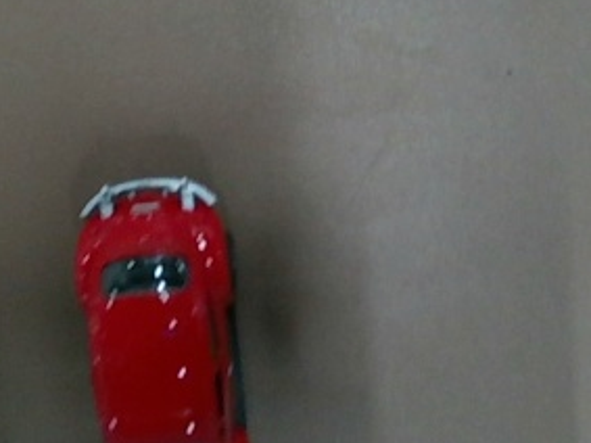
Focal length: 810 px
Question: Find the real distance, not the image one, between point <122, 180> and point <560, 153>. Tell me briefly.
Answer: Point <122, 180> and point <560, 153> sit about 13.3 cm from each other.

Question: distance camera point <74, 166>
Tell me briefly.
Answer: Along the camera's viewing axis, point <74, 166> is 24.5 cm out.

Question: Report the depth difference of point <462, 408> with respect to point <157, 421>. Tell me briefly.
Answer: Measured from the camera, point <462, 408> sits behind point <157, 421> by 4.0 cm.

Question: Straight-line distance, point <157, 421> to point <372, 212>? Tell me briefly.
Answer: The distance from point <157, 421> to point <372, 212> is 9.0 cm.

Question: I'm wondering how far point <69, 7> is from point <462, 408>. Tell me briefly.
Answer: Taking depth into account, point <462, 408> and point <69, 7> are 17.4 cm apart.

